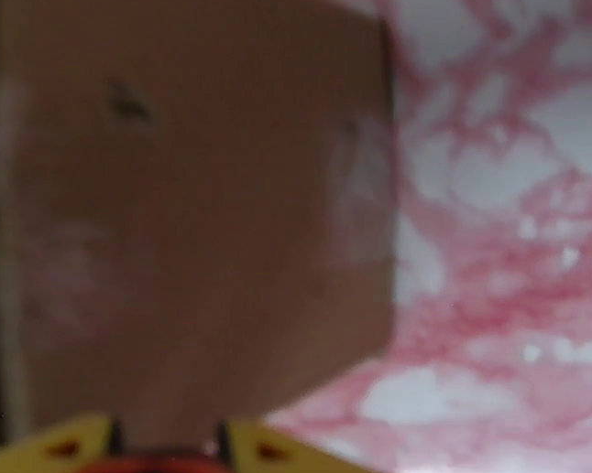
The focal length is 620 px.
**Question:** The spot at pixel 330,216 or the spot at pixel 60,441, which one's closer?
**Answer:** spot at pixel 60,441

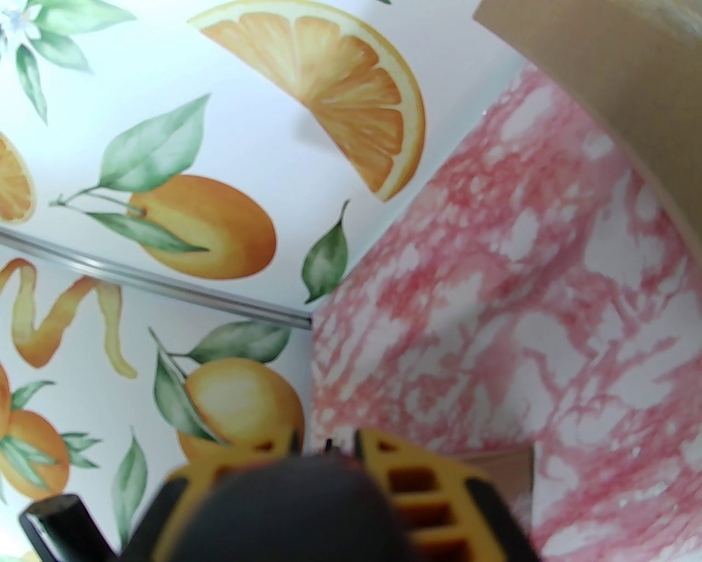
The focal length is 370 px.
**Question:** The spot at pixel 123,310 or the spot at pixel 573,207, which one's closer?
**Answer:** spot at pixel 573,207

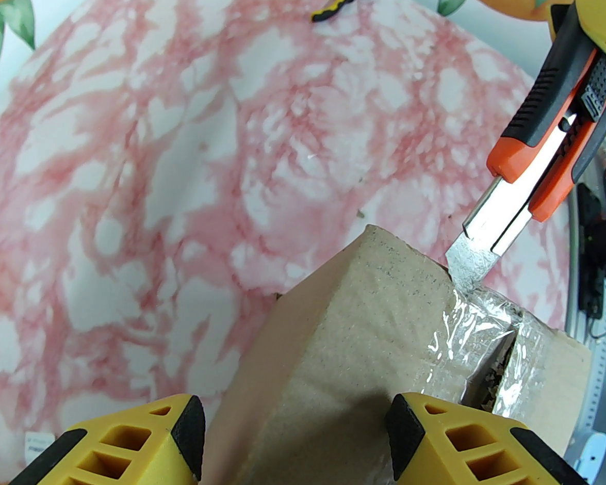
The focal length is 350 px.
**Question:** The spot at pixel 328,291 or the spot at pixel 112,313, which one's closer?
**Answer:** spot at pixel 328,291

